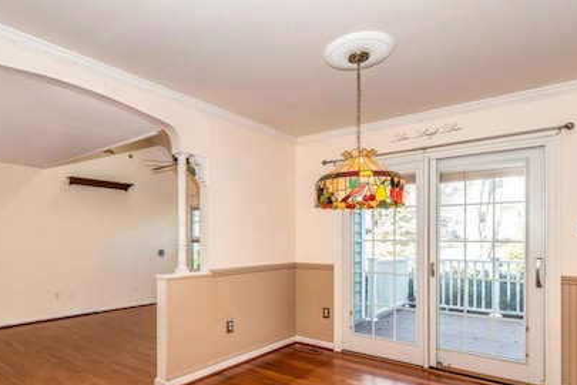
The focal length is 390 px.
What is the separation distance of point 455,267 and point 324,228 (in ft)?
4.73

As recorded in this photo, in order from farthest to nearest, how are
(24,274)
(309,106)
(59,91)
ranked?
1. (24,274)
2. (309,106)
3. (59,91)

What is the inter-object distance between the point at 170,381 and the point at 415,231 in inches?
106

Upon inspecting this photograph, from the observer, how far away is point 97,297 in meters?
6.24

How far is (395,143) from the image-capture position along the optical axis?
4177 millimetres

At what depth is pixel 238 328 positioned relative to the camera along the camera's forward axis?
3830 millimetres

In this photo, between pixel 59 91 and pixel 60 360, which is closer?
pixel 59 91

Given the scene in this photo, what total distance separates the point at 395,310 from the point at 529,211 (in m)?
1.49

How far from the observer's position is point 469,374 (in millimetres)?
3548

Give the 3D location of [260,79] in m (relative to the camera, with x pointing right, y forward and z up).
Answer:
(-0.24, 3.07, 0.85)

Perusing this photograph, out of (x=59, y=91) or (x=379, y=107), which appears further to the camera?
(x=379, y=107)

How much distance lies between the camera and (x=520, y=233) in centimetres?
349

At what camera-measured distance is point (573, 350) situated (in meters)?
3.15

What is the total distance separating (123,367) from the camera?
353 cm

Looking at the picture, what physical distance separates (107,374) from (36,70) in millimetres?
2644

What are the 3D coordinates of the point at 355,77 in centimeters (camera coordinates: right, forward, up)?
(48, 308, 84)

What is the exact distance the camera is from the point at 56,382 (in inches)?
121

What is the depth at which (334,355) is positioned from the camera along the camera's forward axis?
4101mm

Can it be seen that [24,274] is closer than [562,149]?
No

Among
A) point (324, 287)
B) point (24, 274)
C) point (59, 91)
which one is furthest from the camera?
point (24, 274)

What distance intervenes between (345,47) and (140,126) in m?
2.42

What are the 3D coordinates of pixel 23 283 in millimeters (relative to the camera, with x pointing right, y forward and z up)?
(-4008, 5368, -1367)

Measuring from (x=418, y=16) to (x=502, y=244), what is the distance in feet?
7.25
